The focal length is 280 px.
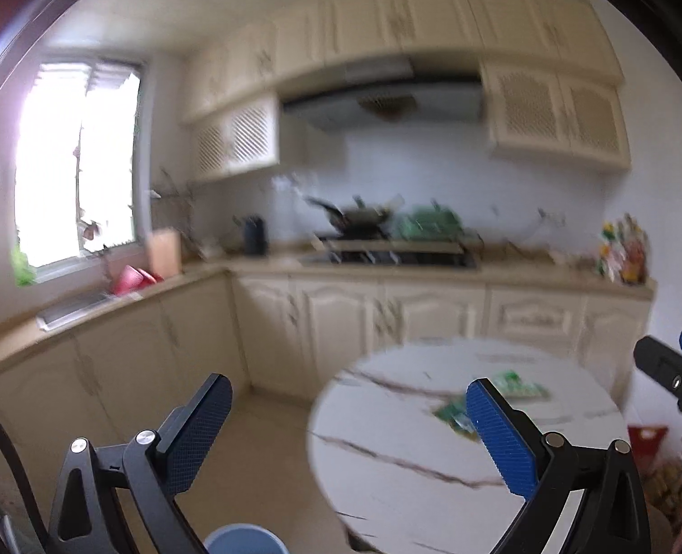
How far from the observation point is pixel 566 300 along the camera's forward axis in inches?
32.75

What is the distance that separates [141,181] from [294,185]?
3.448ft

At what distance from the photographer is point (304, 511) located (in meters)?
0.726

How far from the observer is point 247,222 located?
1.593 meters

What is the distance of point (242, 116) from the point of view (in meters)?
1.527

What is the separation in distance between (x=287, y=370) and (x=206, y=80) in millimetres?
2006

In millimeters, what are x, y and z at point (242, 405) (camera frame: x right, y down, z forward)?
(-525, 668, 1324)

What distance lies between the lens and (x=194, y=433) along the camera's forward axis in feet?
0.239

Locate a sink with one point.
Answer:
(75,304)

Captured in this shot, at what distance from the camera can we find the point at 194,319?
1190mm

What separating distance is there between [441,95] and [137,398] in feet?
6.114

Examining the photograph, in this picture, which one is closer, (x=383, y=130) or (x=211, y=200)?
(x=383, y=130)

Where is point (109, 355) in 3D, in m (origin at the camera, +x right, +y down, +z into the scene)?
(-0.865, 0.273, 0.764)

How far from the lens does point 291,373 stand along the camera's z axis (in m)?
1.413

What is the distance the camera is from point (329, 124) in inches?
59.80

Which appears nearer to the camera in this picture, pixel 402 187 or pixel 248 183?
pixel 402 187

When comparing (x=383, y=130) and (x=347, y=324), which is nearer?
(x=347, y=324)

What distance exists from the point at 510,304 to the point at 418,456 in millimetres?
887

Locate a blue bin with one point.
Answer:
(247,548)
